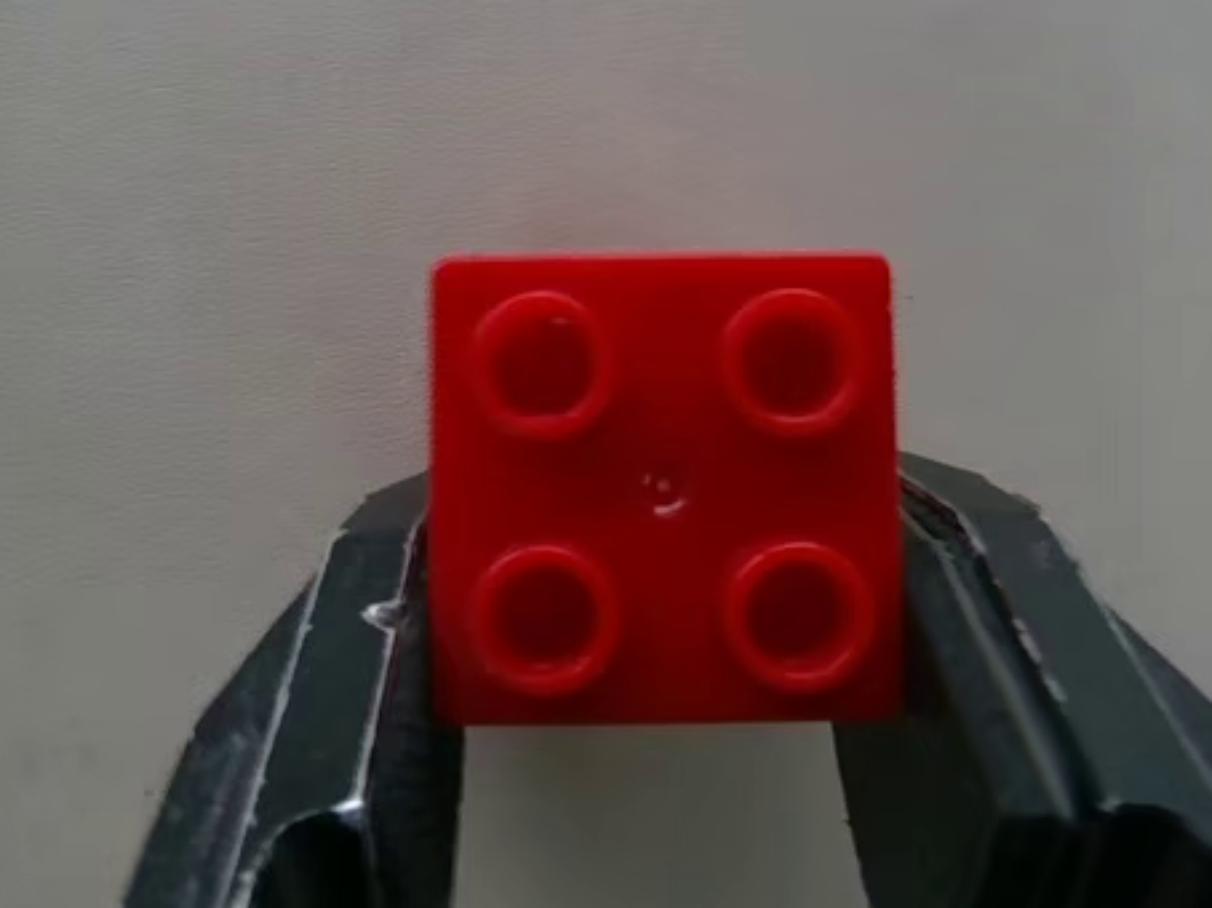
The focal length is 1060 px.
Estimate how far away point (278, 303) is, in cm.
10.4
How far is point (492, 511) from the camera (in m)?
0.073
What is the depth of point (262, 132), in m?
0.105
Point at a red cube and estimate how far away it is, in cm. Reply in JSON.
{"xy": [668, 540], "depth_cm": 7.3}
